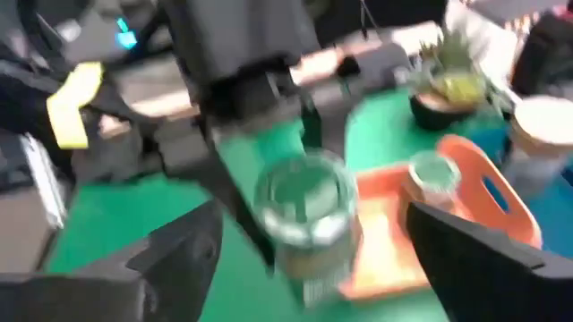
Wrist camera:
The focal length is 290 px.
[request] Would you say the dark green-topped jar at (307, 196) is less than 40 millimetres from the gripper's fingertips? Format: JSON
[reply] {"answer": true}
